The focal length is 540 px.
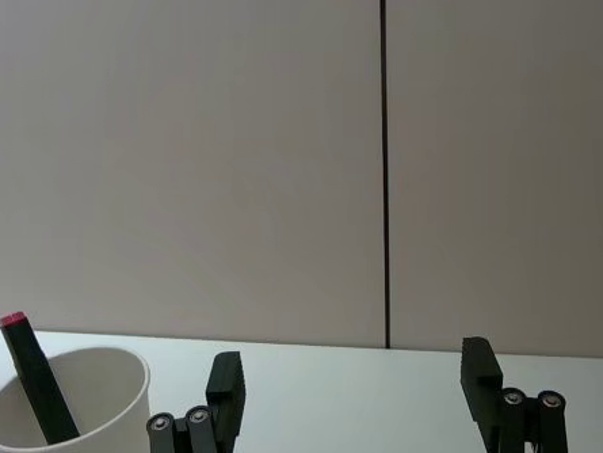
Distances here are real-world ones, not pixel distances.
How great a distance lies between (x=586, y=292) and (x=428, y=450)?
18.6cm

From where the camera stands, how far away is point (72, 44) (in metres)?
0.44

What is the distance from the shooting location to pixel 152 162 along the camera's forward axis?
47.1 centimetres

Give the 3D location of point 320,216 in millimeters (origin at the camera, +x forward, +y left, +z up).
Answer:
(458, -17, 9)

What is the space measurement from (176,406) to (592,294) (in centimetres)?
36.2

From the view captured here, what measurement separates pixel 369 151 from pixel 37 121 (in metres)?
0.29

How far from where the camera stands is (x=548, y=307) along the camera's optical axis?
0.45 m

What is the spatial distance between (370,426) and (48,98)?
1.252 feet

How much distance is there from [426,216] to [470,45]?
14.0cm

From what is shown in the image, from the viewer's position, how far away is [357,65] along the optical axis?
39.6cm

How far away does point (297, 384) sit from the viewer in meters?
0.47

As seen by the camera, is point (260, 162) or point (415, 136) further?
point (260, 162)

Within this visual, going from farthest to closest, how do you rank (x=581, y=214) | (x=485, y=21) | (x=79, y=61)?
(x=79, y=61) → (x=581, y=214) → (x=485, y=21)

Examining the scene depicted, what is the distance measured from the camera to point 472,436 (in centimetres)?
40.4

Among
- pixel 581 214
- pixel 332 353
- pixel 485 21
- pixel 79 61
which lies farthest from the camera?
pixel 332 353

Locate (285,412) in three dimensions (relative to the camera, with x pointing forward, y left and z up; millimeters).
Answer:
(441, 12, -151)

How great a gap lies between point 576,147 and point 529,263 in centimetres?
10.5

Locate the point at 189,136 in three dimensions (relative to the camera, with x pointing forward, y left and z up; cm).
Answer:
(45.2, 9.3, 7.6)

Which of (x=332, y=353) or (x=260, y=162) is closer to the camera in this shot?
(x=260, y=162)

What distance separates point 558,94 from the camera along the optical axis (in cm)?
37.0

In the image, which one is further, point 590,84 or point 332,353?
point 332,353

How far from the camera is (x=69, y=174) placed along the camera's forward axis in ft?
1.62

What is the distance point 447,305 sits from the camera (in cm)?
46.9
